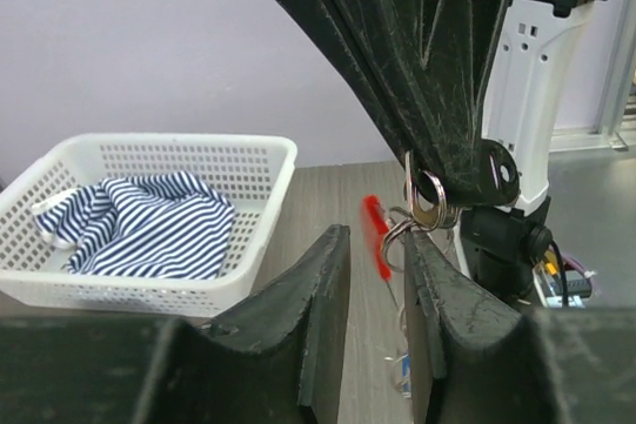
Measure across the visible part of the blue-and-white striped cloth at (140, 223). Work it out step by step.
True span ≈ 24.3 cm
Edge pixels: (35, 219), (230, 227)
Span in pixels = √((230 − 35)² + (227 − 219)²) = 195 px
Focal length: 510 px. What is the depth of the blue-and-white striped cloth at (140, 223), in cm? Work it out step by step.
Distance from the camera = focal length × true span ÷ span in pixels = 510 × 24.3 ÷ 195 = 63.6 cm
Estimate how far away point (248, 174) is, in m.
0.709
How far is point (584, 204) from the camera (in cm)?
71.1
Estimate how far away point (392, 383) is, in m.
0.512
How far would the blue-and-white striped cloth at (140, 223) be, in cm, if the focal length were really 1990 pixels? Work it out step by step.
Distance from the camera = focal length × true span ÷ span in pixels = 1990 × 24.3 ÷ 195 = 248.0 cm
